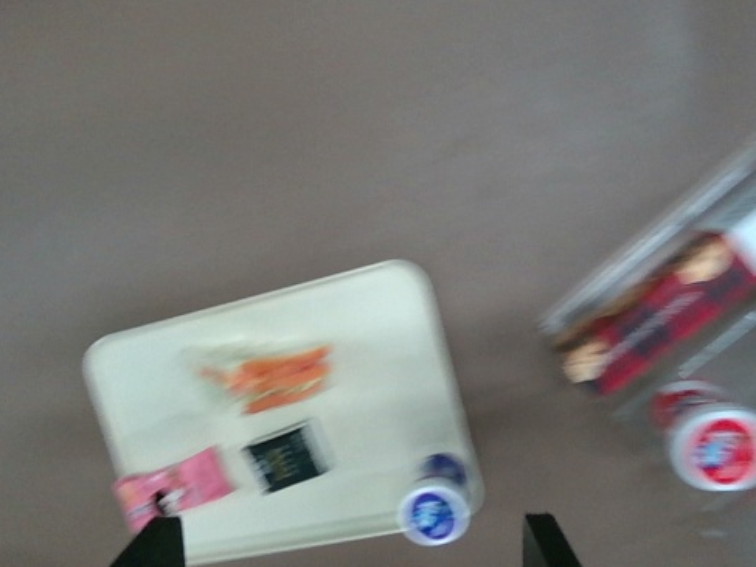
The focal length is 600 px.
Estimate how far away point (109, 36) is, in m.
0.589
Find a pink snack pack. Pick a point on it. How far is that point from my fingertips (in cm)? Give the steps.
Where the fingertips would meet: at (359, 521), depth ~ 15.5 cm
Pink snack pack: at (194, 482), depth ~ 60.7 cm
Forward = object depth - fingertip depth = 60.7 - 15.5 = 45.2 cm
Right of the fingertips ~ -19.6 cm
Down from the fingertips ~ 11.6 cm
Straight-line distance = sqrt(forward**2 + right**2 + down**2) = sqrt(45.2**2 + (-19.6)**2 + 11.6**2) = 50.6 cm
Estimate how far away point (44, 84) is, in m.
0.610
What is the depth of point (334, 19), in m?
0.546
